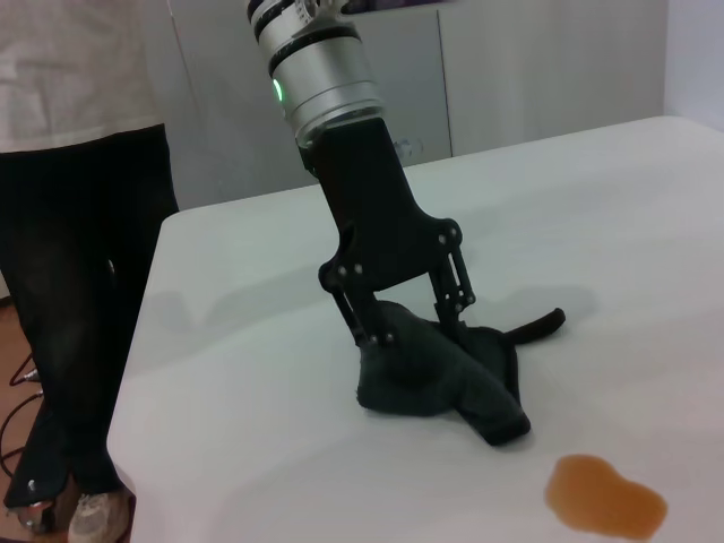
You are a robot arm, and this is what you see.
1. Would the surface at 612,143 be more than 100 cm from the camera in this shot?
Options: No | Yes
No
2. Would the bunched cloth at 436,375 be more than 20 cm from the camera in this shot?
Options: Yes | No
Yes
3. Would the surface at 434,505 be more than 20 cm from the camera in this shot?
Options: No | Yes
Yes
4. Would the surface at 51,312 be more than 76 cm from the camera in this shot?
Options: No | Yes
Yes
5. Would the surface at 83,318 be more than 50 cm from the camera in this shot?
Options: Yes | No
Yes
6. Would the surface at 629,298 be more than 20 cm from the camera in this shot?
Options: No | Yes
Yes
